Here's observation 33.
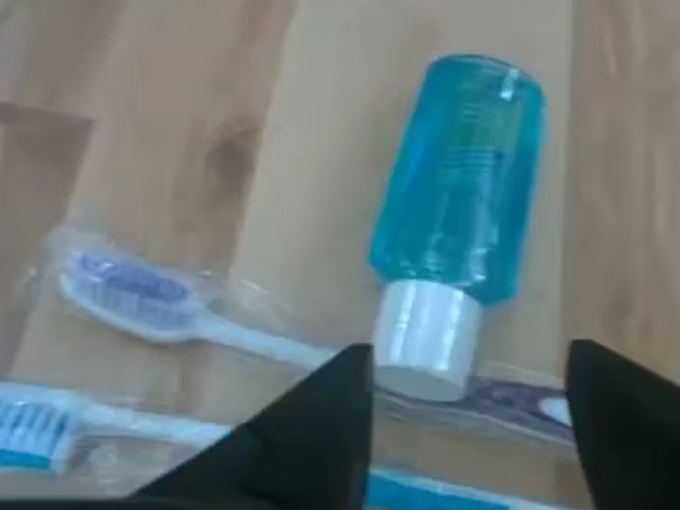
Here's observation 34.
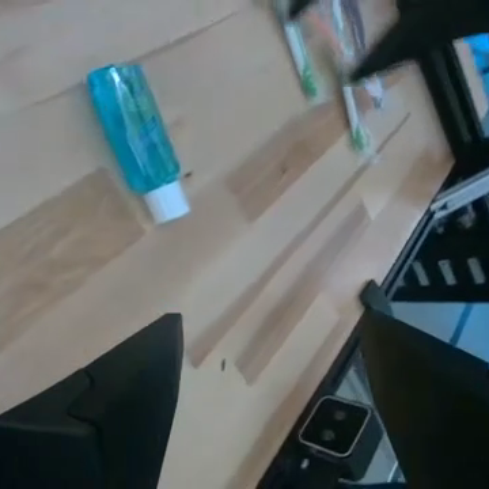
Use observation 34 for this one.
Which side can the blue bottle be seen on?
left
